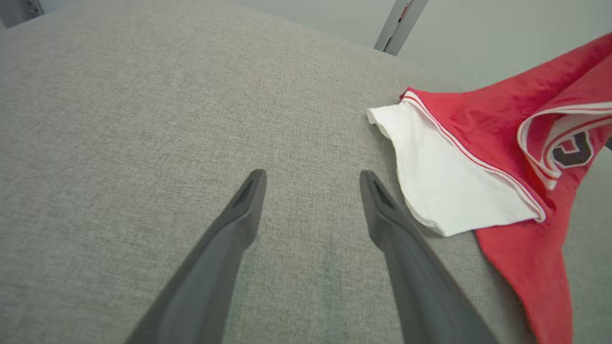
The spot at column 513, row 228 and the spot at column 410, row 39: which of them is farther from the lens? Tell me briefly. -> The spot at column 410, row 39, I'd say.
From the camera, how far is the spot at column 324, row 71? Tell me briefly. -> That's 26.5 centimetres.
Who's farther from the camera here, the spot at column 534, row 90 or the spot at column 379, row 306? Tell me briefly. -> The spot at column 534, row 90, it's more distant.
